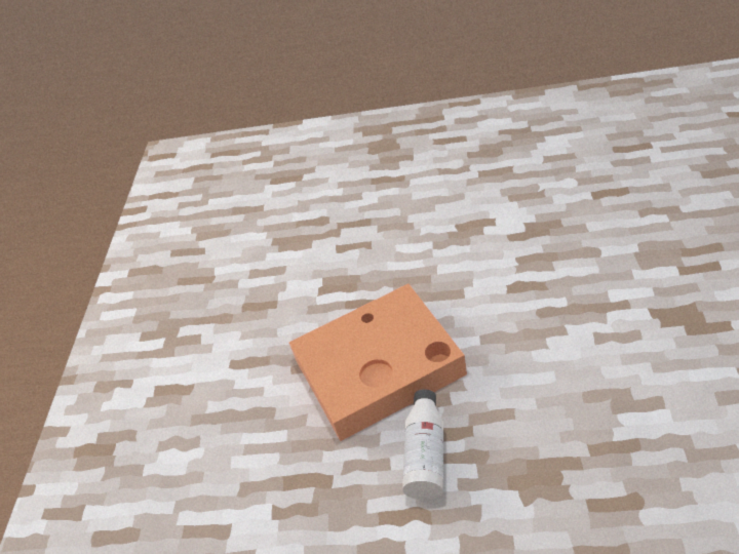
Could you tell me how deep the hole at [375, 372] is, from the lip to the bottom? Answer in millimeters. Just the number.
10
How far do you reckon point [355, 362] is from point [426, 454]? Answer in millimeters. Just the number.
179
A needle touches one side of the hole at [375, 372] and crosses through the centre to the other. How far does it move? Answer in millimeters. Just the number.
46
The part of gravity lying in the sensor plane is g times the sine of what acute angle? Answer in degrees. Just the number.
44
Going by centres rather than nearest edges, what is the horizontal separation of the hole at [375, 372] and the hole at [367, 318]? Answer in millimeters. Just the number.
101
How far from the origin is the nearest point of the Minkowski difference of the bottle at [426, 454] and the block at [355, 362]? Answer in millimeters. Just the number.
7
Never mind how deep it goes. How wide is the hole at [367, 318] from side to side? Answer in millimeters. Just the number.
19
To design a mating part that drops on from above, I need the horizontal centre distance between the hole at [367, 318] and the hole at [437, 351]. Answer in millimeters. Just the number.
124
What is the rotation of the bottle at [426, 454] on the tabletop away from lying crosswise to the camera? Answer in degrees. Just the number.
86
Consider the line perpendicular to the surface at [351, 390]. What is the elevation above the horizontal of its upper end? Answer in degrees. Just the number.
90
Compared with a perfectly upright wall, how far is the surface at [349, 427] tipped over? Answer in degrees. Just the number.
0
